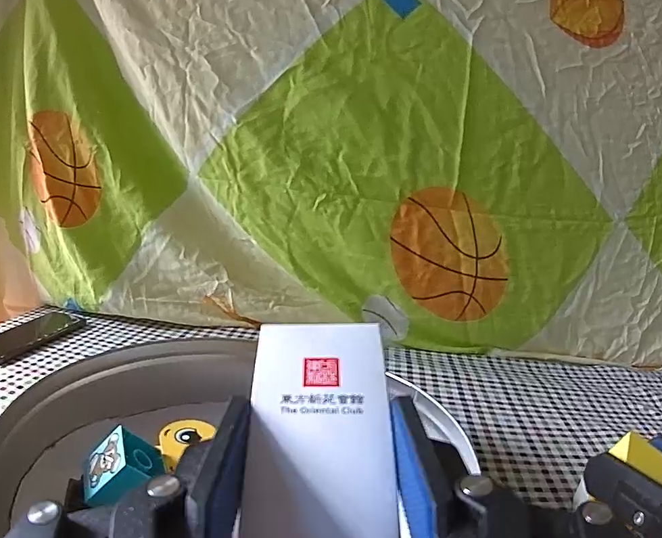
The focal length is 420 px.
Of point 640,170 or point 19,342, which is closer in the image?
point 19,342

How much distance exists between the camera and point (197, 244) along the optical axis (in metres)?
0.50

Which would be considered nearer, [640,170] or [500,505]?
[500,505]

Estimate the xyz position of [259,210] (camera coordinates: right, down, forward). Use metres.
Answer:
(-0.084, -0.071, 0.485)

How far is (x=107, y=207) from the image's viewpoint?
484 mm

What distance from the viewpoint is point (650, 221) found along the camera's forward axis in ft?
1.50

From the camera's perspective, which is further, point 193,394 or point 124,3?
point 124,3

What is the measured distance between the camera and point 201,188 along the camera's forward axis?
0.49 m

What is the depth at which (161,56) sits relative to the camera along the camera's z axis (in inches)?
17.27

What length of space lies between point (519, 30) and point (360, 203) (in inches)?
12.36

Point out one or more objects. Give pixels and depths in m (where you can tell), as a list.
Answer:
- teal toy block (120, 467): 0.165 m
- tall grey box (326, 436): 0.104 m
- dark phone (28, 336): 0.398 m
- patterned sheet (366, 111): 0.447 m
- yellow duck-faced toy (184, 440)
- round metal tin (14, 450): 0.167 m

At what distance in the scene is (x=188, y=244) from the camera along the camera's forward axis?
50.3 cm

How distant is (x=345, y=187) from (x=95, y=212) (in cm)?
32.9

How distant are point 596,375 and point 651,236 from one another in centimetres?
21.5

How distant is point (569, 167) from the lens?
0.45 metres

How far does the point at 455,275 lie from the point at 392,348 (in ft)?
0.41

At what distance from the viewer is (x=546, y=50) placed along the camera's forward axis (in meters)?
0.43

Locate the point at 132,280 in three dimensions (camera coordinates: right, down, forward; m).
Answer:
(-0.261, 0.012, 0.502)
